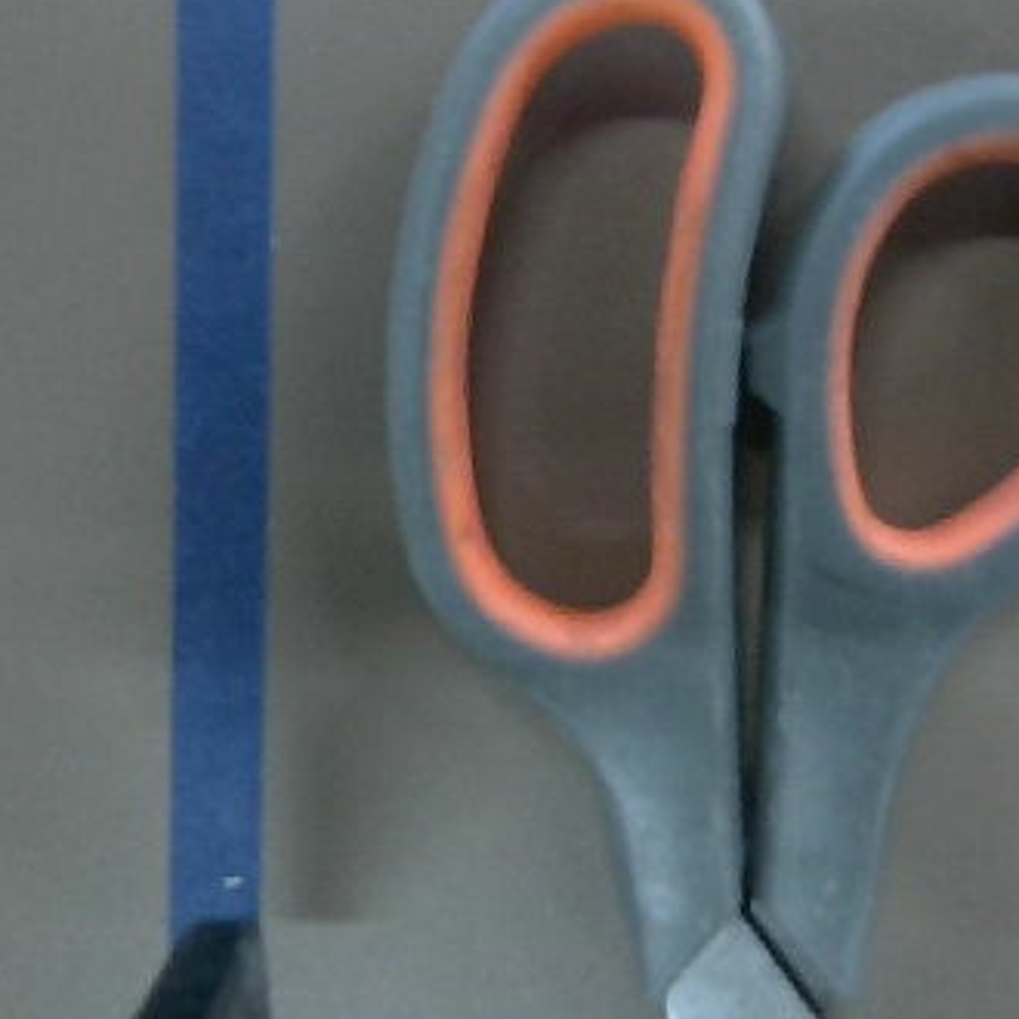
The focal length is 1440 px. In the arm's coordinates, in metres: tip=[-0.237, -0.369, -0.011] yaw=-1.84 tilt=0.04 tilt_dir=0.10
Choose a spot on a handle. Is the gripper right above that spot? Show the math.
Handle: at (637, 674)
Going straight down, the gripper lands at: (693, 947)
Error right in the picture ~ -0.005 m
Error up in the picture ~ 0.035 m
Picture right, in the arm's axes = (cos(yaw), sin(yaw)) = (cos(-1.84), sin(-1.84)) = (-0.266, -0.964)
Picture up, in the arm's axes = (-sin(yaw), cos(yaw)) = (0.964, -0.266)
Move = error right * picture right + error up * picture up = -0.005 * (-0.266, -0.964) + 0.035 * (0.964, -0.266) = (0.035, -0.004) m
New position = tip + move = (-0.237, -0.369) + (0.035, -0.004) = (-0.202, -0.373) m
Distance to move = sqrt(0.035**2 + (-0.004)**2) = 0.035 m
Lined up (within 0.02 m)? 0.035 >= 0.02, so no
